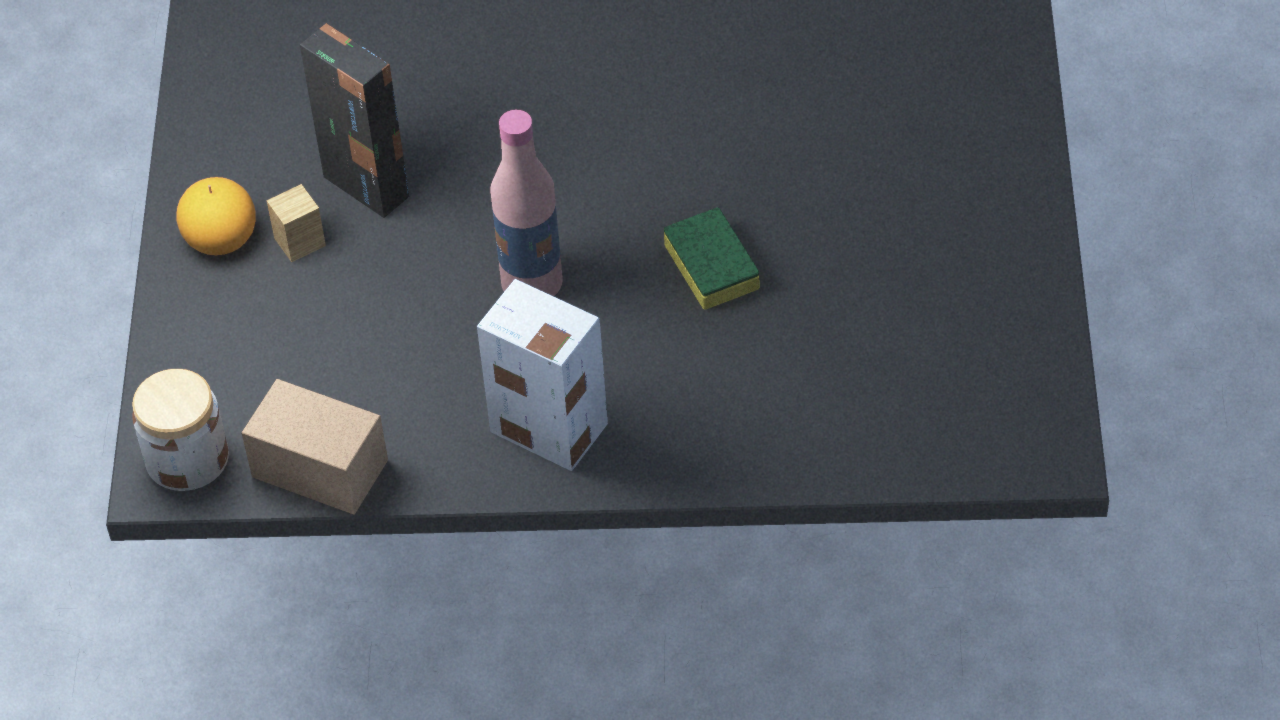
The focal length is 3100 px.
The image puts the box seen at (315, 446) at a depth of 282 centimeters.
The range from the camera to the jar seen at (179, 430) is 281 centimeters.
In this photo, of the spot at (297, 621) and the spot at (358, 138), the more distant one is the spot at (297, 621).
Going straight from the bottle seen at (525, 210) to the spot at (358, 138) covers 21 centimeters.
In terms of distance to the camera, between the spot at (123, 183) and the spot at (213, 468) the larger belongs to the spot at (123, 183).
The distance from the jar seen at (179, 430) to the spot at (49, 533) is 91 centimeters.
